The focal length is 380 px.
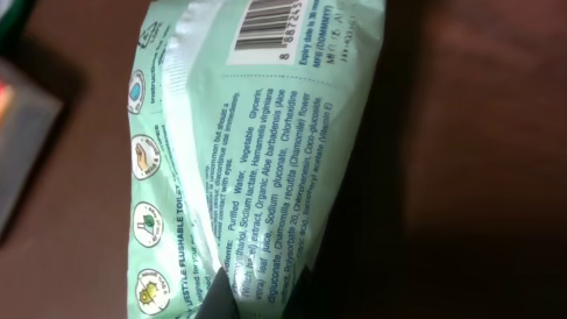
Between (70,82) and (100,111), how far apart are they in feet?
0.075

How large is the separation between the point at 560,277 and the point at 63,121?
170 millimetres

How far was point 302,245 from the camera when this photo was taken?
0.081 m

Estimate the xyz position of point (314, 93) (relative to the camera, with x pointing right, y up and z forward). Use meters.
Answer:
(0.007, 0.015, 0.084)

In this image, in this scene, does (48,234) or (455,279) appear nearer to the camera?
(455,279)

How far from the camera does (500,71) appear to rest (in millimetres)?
99

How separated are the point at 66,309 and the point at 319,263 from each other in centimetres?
10.0

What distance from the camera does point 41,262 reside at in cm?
14.3

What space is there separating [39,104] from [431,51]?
0.136m

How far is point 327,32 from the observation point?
8.7cm

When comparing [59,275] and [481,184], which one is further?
[59,275]

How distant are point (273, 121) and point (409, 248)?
5.0 centimetres

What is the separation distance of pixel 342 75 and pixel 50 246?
0.131m

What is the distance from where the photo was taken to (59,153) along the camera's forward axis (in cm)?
14.7

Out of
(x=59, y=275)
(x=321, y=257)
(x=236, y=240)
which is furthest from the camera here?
(x=59, y=275)

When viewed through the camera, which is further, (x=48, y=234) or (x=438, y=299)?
(x=48, y=234)

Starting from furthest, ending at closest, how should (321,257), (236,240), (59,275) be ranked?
(59,275)
(321,257)
(236,240)

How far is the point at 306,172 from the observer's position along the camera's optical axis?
8.3 cm

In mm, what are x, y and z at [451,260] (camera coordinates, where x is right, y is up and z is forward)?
(42, -25, 97)

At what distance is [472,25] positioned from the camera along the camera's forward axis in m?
0.103

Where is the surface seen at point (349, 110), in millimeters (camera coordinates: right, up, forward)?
(15, 11, 85)

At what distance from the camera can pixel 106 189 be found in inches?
5.39

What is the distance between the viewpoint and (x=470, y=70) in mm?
101
